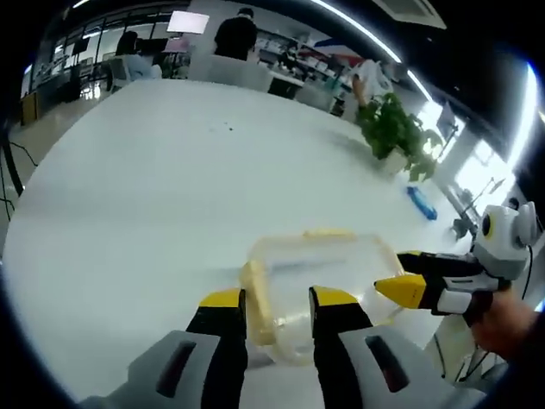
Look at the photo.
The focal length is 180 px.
Q1. Do you think the potted plant near x=396, y=130 or the pale yellow latch near x=254, y=298 is closer to the camera?
A1. the pale yellow latch

Q2. how far is it the point at x=401, y=287 to the pale yellow latch near x=254, y=298
Answer in centimeters.
A2. ~12.6 centimeters

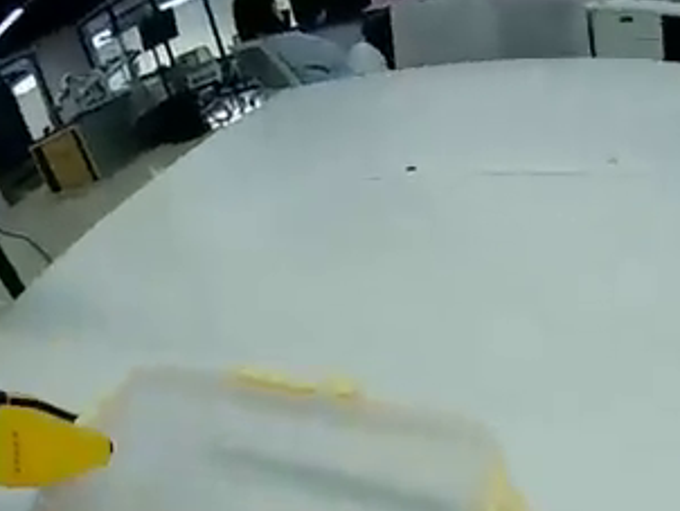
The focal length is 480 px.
Q3. Do you think the point at x=500, y=154 or the point at x=64, y=136 is closer to the camera?
A3. the point at x=500, y=154

Q4. how far is it the point at x=242, y=460 to the point at x=566, y=345
Answer in centimeters.
A4. ~19.0 centimeters

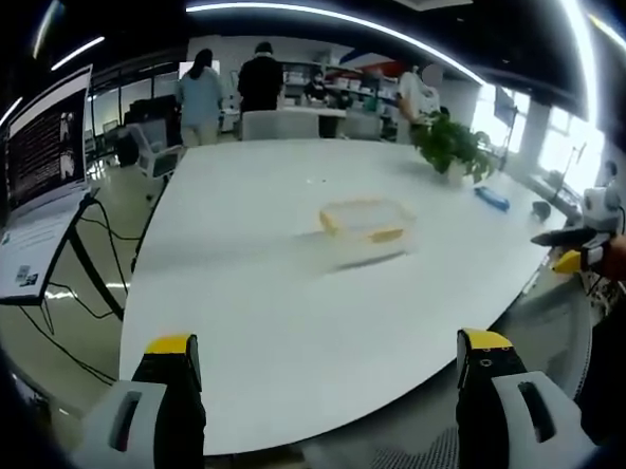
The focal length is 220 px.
Q5. Do you think the big white table near x=269, y=326 or the potted plant near x=454, y=145 is closer to the camera?
A5. the big white table

Q6. how far is it the big white table near x=269, y=326 to the potted plant near x=454, y=145
Answer in centimeters.
A6. ~88.1 centimeters

